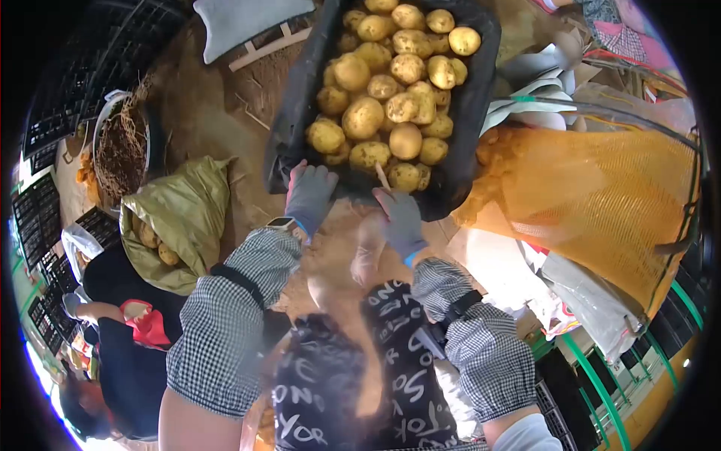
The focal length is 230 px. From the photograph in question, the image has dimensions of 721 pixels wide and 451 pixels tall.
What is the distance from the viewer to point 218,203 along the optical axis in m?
0.62

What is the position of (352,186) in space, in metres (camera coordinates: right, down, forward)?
(-0.025, -0.090, 0.471)

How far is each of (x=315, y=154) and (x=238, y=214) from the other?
0.43 meters

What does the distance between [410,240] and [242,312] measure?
0.29 metres

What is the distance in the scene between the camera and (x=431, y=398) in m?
0.32

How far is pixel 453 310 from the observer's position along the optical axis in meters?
0.31

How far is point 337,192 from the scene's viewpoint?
0.47m

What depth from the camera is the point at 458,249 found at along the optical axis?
2.931 ft

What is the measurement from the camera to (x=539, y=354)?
1.27 metres

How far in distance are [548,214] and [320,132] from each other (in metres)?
0.69

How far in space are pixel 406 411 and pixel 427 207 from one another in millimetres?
418

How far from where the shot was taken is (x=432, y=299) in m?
0.34

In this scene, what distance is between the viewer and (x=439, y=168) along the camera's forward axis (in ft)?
1.66

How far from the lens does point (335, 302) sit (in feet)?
2.71

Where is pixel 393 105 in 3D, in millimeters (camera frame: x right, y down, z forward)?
(54, -237, 392)

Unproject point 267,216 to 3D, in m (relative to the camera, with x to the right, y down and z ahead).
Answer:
(-0.325, -0.046, 0.725)
